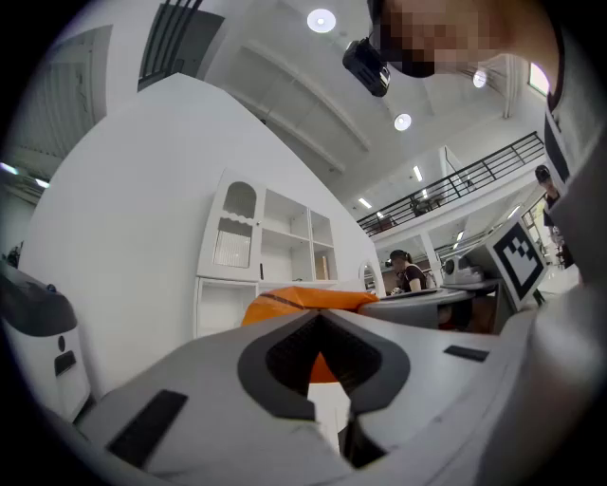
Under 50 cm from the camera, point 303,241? Nope
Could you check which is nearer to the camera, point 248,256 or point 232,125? Point 248,256
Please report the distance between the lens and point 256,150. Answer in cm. 130.4 cm
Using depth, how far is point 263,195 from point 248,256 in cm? 43.1 cm
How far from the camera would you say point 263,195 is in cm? 89.3 cm
